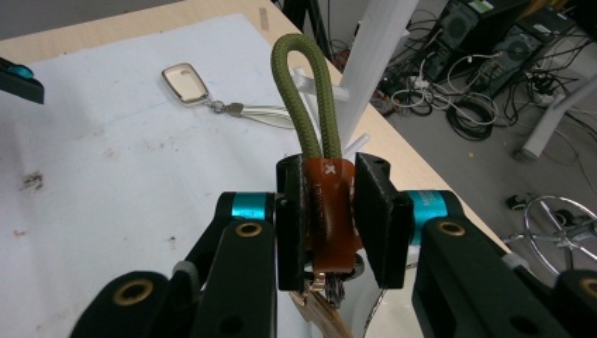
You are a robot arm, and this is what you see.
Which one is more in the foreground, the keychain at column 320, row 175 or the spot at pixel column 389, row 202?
spot at pixel column 389, row 202
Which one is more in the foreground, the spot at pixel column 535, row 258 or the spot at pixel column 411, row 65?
spot at pixel column 535, row 258
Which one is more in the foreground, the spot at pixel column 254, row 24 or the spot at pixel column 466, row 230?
spot at pixel column 466, row 230
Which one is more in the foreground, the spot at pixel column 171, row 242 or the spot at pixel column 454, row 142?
spot at pixel column 171, row 242
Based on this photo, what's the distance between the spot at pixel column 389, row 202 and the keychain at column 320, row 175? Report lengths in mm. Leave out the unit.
32
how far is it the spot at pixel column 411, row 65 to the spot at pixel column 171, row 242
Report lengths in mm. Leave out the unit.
1441
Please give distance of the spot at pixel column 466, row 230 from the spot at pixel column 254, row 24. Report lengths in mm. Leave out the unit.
534
